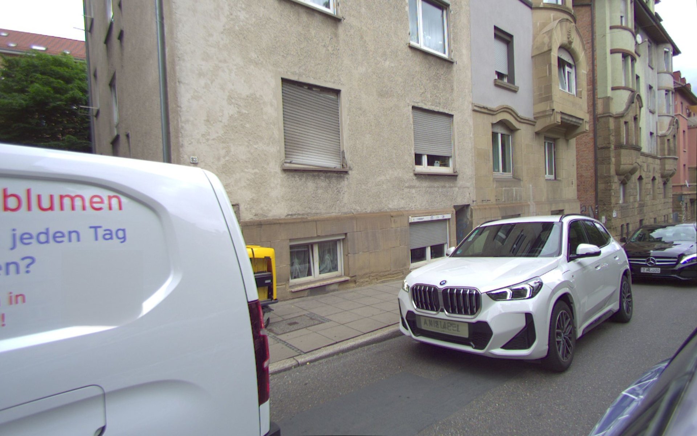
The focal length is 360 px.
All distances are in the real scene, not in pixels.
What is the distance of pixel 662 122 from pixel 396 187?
3039 centimetres

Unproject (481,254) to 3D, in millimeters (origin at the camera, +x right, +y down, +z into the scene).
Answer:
(1825, 515, 4767)

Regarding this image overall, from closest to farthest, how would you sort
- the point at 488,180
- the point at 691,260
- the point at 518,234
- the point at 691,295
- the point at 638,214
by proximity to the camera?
the point at 518,234, the point at 691,295, the point at 691,260, the point at 488,180, the point at 638,214

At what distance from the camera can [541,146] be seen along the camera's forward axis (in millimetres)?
14162

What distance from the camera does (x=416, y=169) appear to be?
9.41 m

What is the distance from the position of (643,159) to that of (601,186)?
675cm

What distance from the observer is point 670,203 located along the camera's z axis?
94.8 feet

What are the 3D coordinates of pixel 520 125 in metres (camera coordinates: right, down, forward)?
(6.40, -3.09, 13.07)

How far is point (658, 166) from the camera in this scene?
1040 inches

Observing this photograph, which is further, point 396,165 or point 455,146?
point 455,146

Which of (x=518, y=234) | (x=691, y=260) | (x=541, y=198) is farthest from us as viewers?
(x=541, y=198)

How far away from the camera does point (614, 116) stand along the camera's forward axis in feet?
64.9

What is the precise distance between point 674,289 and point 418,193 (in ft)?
18.8

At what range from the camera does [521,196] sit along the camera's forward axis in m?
13.0

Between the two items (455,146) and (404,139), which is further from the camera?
(455,146)

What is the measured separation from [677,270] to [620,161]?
14809mm

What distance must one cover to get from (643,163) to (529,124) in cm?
1345

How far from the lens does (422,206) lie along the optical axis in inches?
373

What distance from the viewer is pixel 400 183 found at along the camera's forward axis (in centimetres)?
897

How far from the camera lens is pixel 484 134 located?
452 inches

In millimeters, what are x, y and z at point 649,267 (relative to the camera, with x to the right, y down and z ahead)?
(7108, 1205, 8366)

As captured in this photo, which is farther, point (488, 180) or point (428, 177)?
point (488, 180)

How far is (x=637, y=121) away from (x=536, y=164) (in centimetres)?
1177
